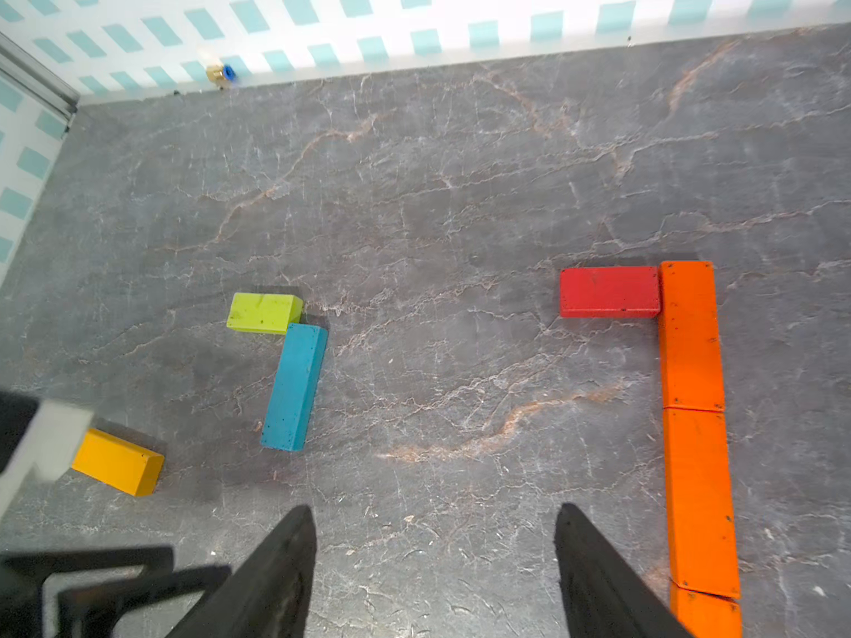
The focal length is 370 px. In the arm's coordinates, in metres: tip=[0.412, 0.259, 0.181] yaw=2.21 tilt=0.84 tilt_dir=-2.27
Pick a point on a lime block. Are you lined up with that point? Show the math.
Lime block: pixel (262, 313)
Going straight down, the gripper lands at: (497, 496)
Gap right in the image ≈ -0.188 m
Gap up in the image ≈ 0.127 m
Image right, in the arm's axes = (cos(yaw), sin(yaw)) = (cos(2.21), sin(2.21)) = (-0.597, 0.803)
Image up, in the arm's axes = (-sin(yaw), cos(yaw)) = (-0.803, -0.597)
Move = gap right × image right + gap up × image up = -0.188 × (-0.597, 0.803) + 0.127 × (-0.803, -0.597) = (0.010, -0.227) m
Target = tip + move = (0.412, 0.259) + (0.010, -0.227) = (0.422, 0.032) m
Distance to move = √(0.010² + (-0.227)²) = 0.227 m
Lined up (within 0.02 m)? 0.227 ≥ 0.02, so no
